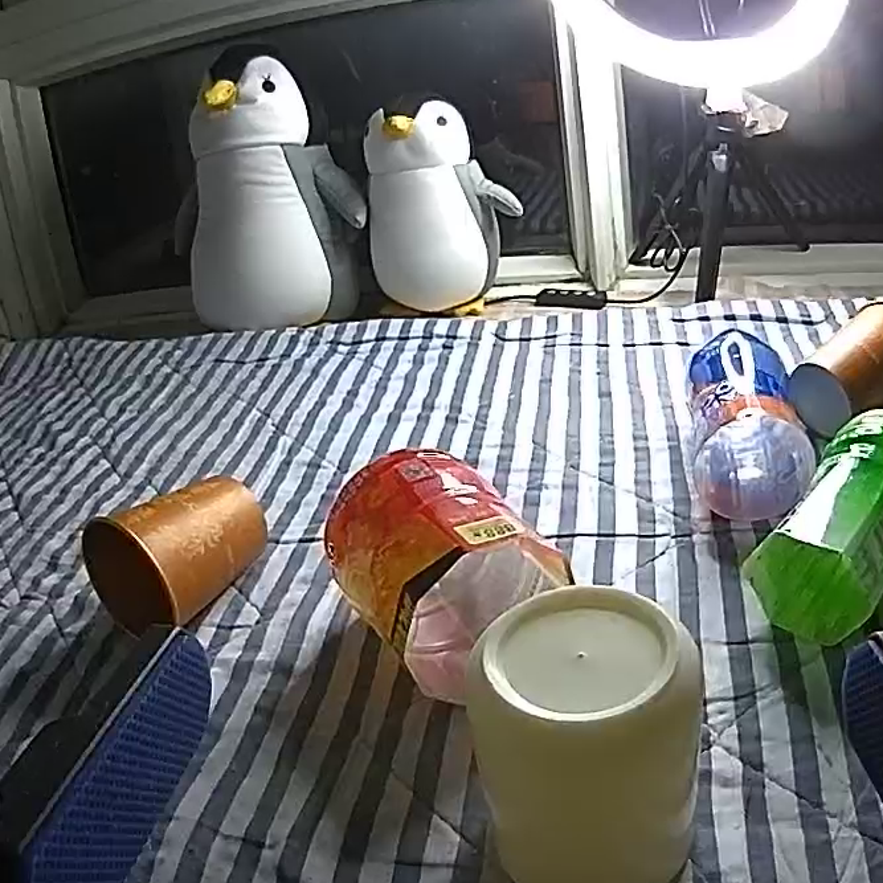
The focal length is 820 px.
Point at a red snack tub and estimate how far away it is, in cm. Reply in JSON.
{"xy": [441, 547], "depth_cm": 31.3}
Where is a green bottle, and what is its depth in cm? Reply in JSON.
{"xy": [851, 534], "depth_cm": 32.6}
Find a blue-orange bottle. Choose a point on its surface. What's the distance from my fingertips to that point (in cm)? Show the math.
Where the fingertips would meet: pixel (528, 628), depth ≈ 12.9 cm
Blue-orange bottle: pixel (739, 441), depth ≈ 41.6 cm
Forward = object depth - fingertip depth = 41.6 - 12.9 = 28.7 cm
Right of the fingertips ≈ 11.2 cm
Down from the fingertips ≈ -1.7 cm
Straight-line distance = √(forward² + right² + down²) = √(28.7² + 11.2² + (-1.7)²) = 30.9 cm
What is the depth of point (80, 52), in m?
0.770
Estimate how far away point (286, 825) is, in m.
0.280
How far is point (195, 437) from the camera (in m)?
0.596
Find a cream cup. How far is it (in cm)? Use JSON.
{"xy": [587, 759], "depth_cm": 20.8}
